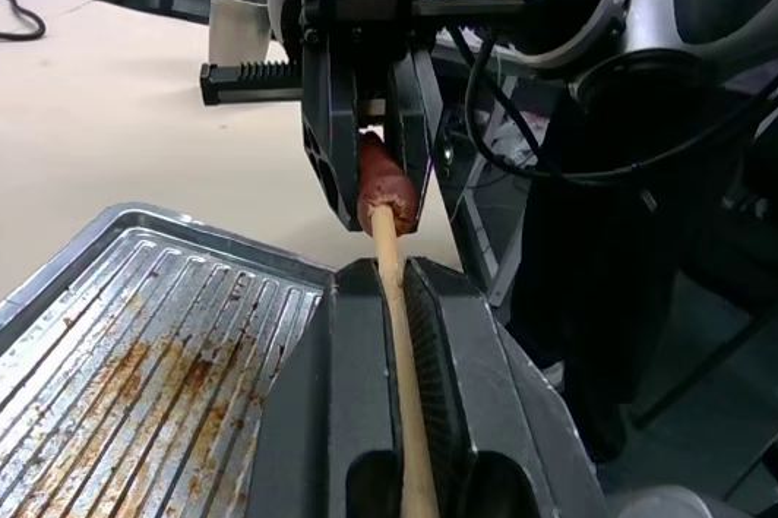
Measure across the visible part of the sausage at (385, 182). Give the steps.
True span ≈ 1.3 cm
Endpoints: (361, 182), (412, 184)
Apparent span = √((412 − 361)² + (184 − 182)²) = 51 px
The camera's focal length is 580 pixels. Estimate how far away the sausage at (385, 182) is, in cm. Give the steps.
Depth = focal length × true span ÷ apparent span = 580 × 1.3 ÷ 51 = 14.8 cm
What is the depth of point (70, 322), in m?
0.224
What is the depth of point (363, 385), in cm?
6.5
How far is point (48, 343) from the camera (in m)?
0.212
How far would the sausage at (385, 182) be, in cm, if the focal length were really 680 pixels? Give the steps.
Depth = focal length × true span ÷ apparent span = 680 × 1.3 ÷ 51 = 17.3 cm
